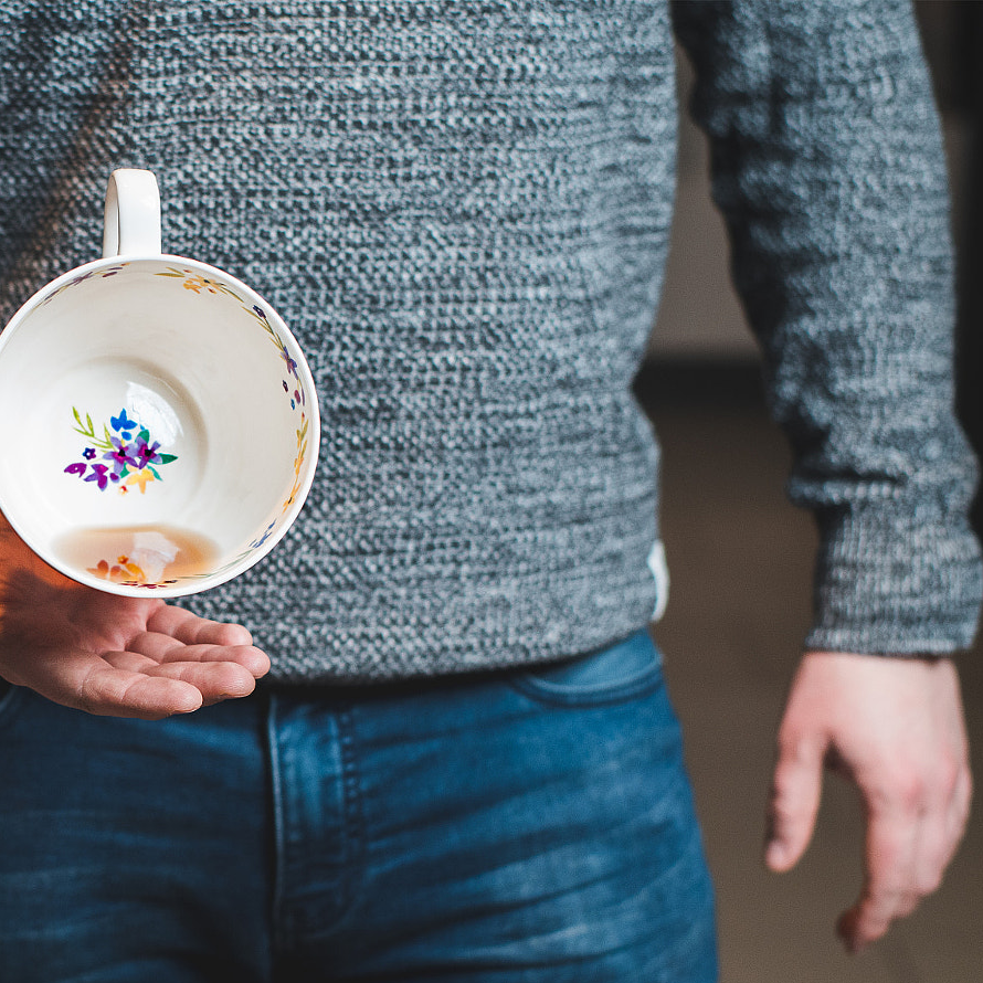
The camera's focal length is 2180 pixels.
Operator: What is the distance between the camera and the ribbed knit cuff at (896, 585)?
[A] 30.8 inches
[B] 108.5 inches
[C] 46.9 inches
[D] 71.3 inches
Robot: C
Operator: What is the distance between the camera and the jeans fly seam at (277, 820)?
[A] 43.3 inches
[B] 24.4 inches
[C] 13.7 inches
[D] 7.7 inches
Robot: A
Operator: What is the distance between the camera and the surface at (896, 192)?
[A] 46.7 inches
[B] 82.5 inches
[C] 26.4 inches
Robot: A
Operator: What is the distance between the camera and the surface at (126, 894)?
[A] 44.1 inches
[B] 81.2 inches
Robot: A
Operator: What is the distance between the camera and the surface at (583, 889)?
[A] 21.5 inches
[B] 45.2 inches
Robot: B
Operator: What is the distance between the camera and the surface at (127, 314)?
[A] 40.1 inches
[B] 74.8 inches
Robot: A
